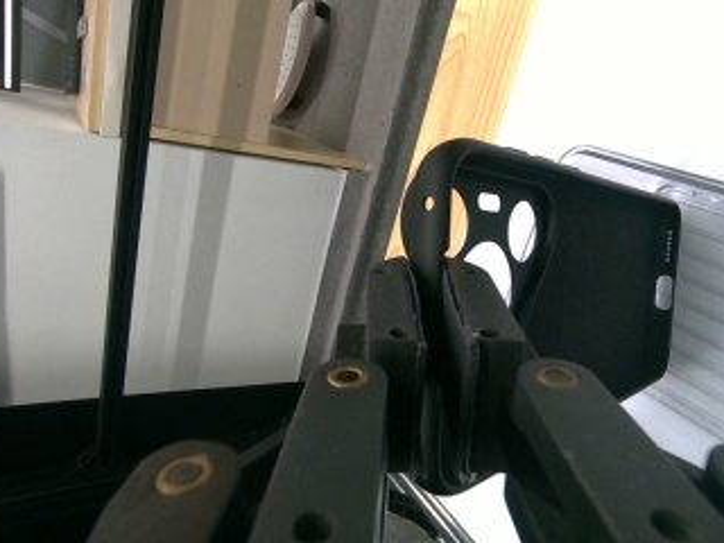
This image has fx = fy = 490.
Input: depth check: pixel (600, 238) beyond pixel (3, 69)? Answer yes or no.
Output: No
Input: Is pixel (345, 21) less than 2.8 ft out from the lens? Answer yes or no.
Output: No
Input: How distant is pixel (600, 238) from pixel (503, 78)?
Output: 0.6 ft
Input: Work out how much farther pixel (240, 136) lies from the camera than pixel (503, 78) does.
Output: 3.1 ft
